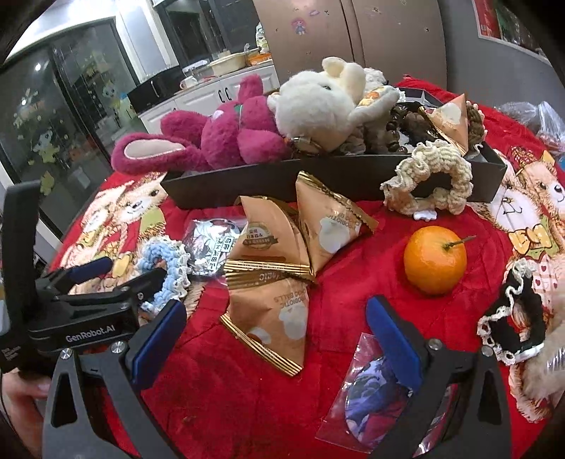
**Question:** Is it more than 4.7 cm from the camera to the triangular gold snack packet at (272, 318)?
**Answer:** Yes

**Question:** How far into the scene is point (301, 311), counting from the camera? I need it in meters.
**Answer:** 0.103

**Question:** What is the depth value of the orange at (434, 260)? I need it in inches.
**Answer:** 3.5

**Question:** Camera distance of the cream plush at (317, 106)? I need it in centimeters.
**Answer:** 11.0

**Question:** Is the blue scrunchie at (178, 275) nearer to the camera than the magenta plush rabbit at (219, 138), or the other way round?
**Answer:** blue scrunchie

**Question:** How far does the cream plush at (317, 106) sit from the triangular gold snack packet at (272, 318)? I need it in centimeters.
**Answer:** 11.7

